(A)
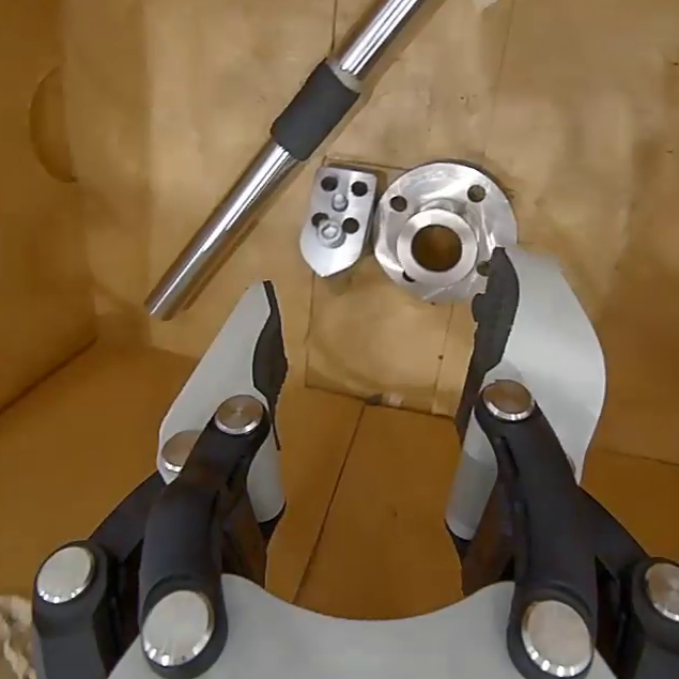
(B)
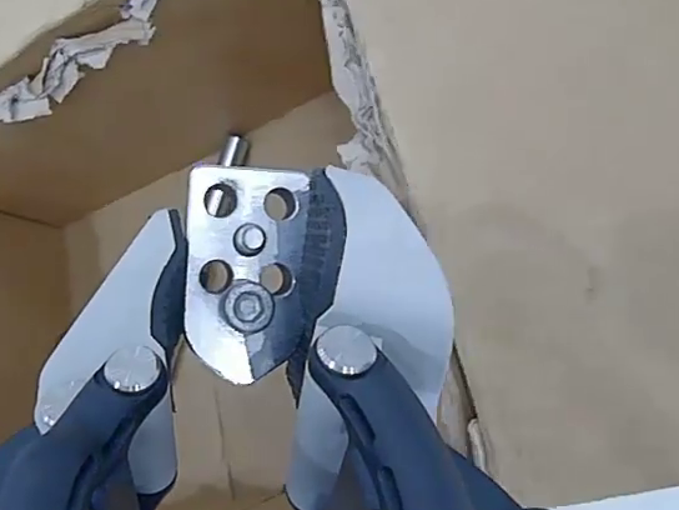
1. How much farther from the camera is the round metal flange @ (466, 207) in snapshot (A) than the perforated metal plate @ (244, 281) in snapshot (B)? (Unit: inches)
2.9 in.
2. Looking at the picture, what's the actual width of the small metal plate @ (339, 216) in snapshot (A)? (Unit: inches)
Approximately 0.9 in.
